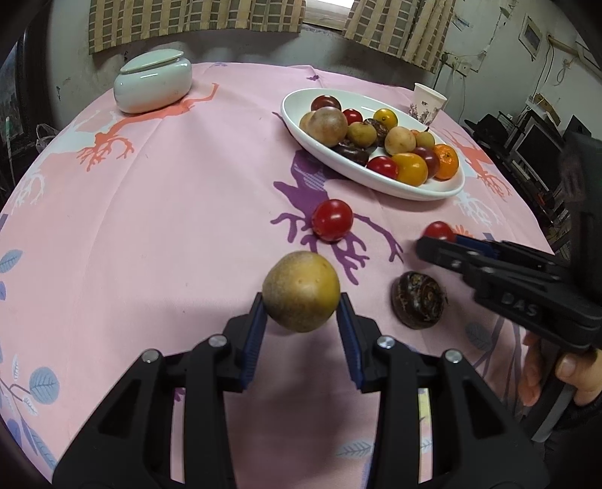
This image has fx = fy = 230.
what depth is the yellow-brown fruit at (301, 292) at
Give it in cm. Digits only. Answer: 10.1
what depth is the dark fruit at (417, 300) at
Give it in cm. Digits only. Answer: 13.8
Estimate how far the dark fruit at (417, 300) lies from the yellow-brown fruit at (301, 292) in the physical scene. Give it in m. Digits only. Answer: 0.089
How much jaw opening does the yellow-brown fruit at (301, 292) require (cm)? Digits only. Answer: 3.7
